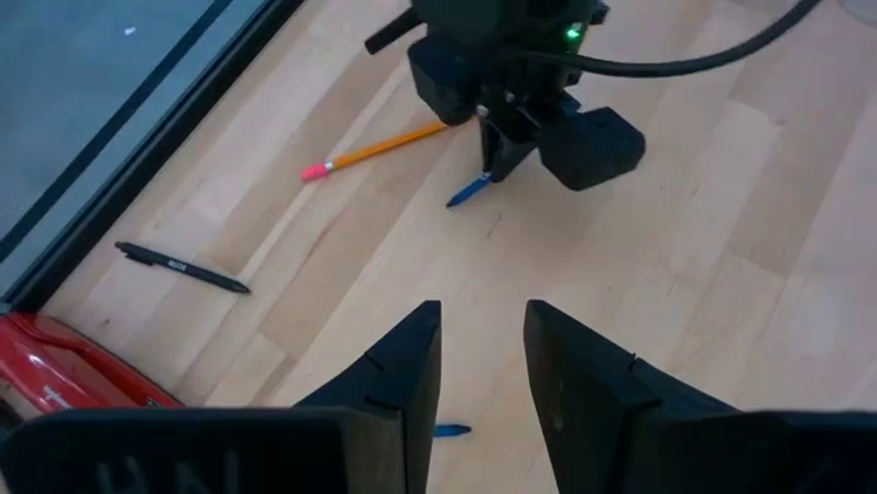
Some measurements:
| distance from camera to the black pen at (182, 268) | 39.0 cm |
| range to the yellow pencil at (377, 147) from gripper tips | 32.5 cm |
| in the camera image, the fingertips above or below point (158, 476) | above |
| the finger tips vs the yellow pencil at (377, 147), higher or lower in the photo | lower |
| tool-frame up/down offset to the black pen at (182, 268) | down 9.2 cm |
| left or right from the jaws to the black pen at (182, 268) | left |
